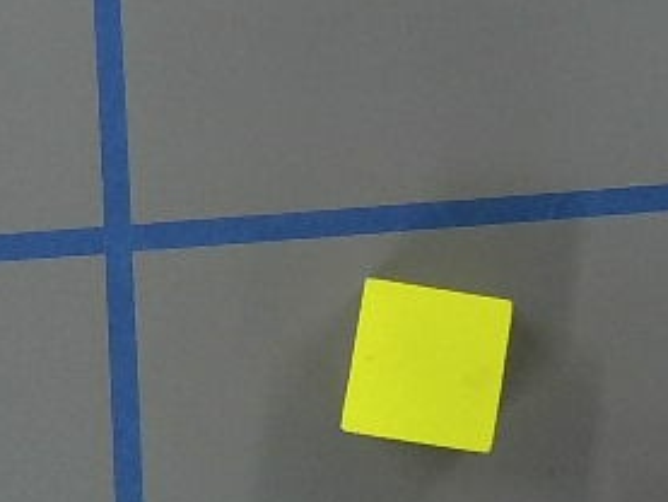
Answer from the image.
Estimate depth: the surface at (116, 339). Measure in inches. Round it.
16 inches

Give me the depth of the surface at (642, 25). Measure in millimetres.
411 millimetres

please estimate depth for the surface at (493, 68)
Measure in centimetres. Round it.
41 centimetres

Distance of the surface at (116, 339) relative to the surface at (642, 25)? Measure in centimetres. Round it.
23 centimetres

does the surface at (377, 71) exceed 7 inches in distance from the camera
Yes

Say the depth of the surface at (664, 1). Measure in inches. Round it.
16 inches

